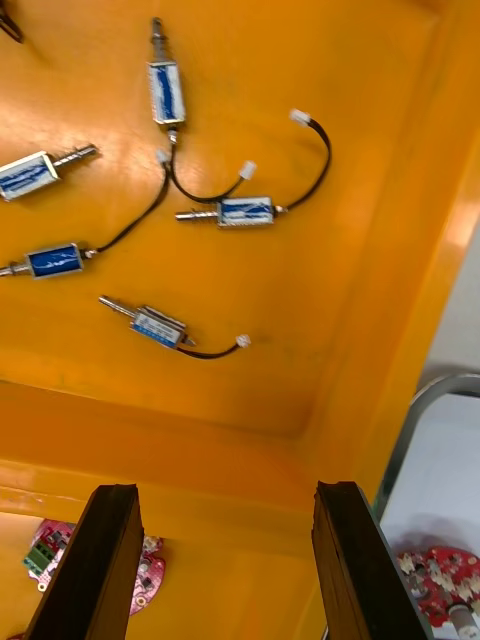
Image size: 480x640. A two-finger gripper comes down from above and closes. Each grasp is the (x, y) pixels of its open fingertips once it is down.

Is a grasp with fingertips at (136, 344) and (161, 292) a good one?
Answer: Yes

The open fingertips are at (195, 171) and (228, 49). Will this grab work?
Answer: No

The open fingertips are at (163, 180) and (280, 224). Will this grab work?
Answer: No

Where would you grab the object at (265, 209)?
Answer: [[212, 142], [242, 264]]

